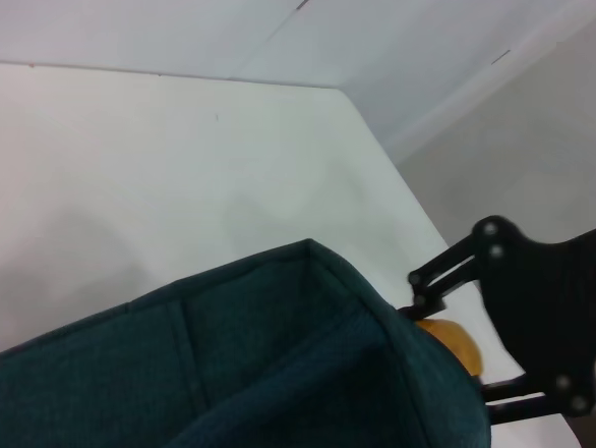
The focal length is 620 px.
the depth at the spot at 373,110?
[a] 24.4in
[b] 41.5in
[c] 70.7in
[b]
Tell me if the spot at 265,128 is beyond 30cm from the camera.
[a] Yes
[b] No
[a]
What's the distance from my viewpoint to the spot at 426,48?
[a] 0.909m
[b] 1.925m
[a]
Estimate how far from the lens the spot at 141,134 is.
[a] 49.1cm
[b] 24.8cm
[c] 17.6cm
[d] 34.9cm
[a]
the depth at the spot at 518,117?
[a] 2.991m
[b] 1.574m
[b]
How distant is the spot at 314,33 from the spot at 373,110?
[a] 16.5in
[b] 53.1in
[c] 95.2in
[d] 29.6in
[a]
